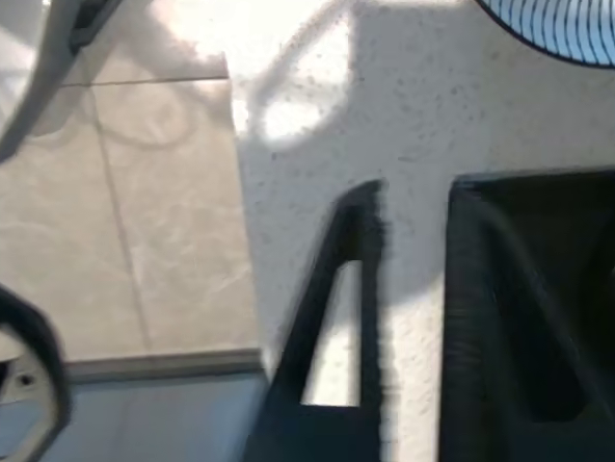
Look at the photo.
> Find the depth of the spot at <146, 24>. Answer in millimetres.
1182 millimetres
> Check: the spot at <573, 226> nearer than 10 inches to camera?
No
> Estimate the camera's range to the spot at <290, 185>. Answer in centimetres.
32.1 centimetres
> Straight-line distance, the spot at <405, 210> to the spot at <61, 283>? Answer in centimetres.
124.8 centimetres
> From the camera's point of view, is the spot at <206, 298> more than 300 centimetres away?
No
